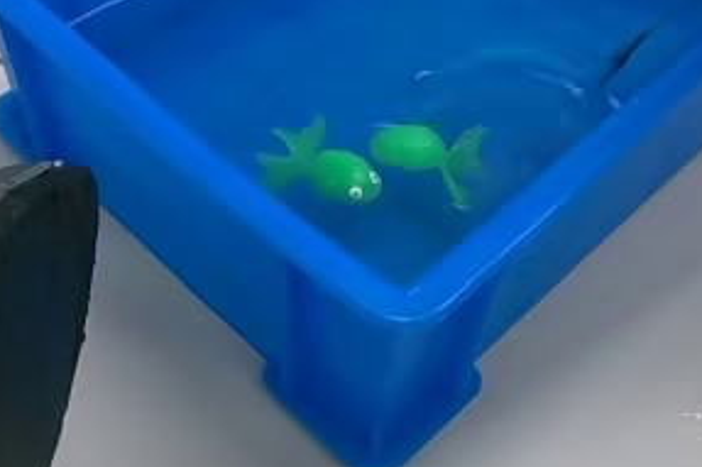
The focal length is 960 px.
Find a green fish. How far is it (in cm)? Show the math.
Location: (409, 147)
Endpoints: (381, 164), (477, 168)
Size in pixels = sqrt((477 - 381)^2 + (168 - 164)^2) = 96 px
Actual size ≈ 2.8 cm
Distance from the camera = focal length * actual size / size in pixels = 960 * 2.8 / 96 = 28.0 cm
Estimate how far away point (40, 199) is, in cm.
8.0
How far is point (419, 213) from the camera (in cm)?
26.9
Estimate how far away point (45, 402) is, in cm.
8.0
